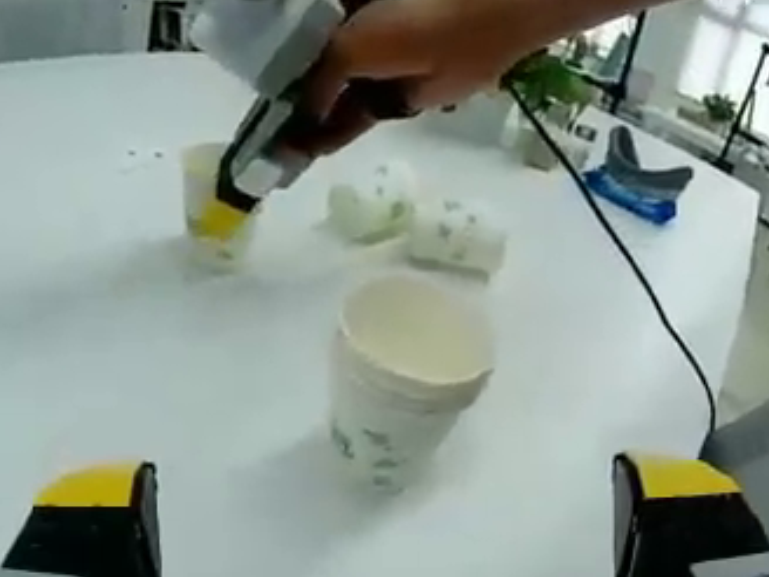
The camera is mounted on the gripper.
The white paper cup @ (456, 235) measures 3.4 in across.
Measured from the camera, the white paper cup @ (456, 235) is 17.4 in away.
